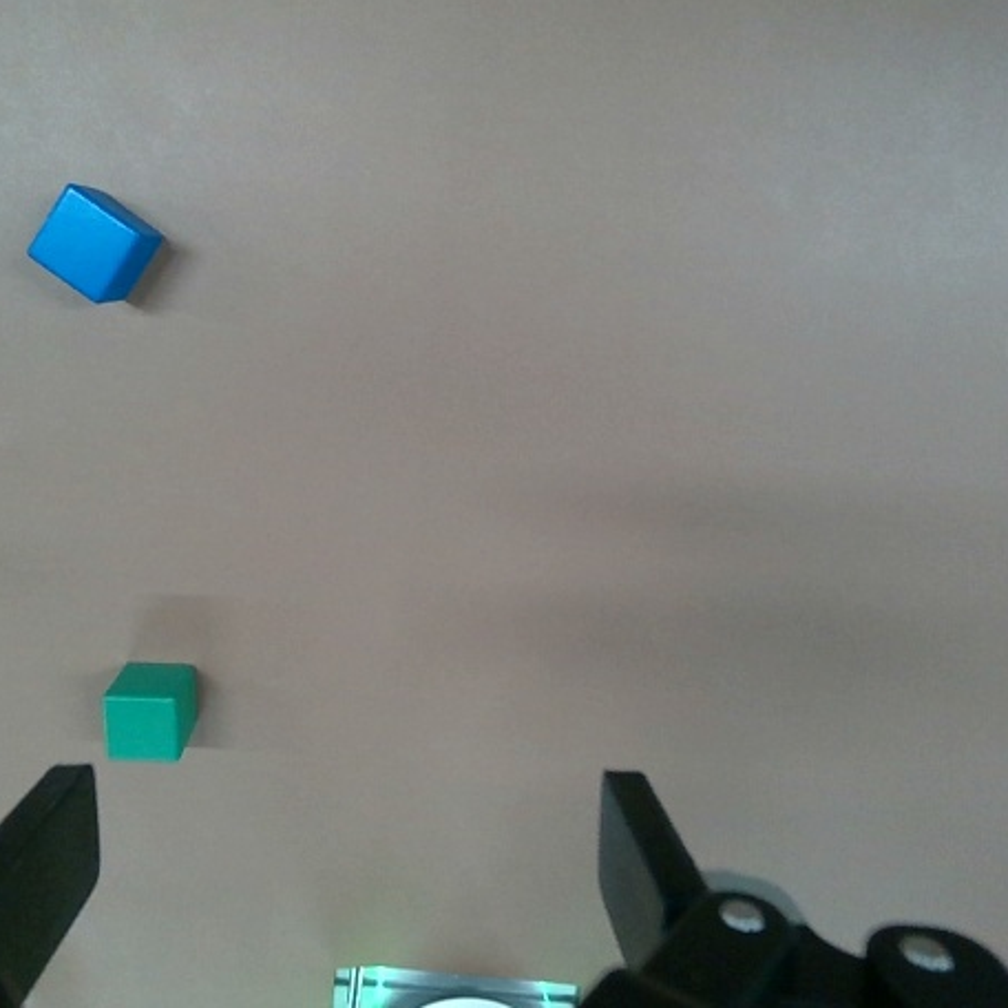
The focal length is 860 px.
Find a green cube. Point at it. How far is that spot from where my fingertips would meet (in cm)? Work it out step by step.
Where the fingertips would meet: pixel (358, 792), depth ≈ 16.4 cm
Green cube: pixel (151, 699), depth ≈ 57.1 cm
Ahead = object depth − fingertip depth = 57.1 − 16.4 = 40.7 cm
Right of the fingertips ≈ -16.5 cm
Down from the fingertips ≈ 8.7 cm
Straight-line distance = √(ahead² + right² + down²) = √(40.7² + (-16.5)² + 8.7²) = 44.8 cm
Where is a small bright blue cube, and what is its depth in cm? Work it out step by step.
Position in the image: (91, 244)
Edges: (48, 213), (140, 274)
Apparent size = √((140 − 48)² + (274 − 213)²) = 110 px
Actual size ≈ 6.1 cm
Distance = focal length × actual size ÷ apparent size = 860 × 6.1 ÷ 110 = 47.7 cm
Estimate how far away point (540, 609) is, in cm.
60.2
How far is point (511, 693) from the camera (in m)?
0.620
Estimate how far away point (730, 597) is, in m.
0.601
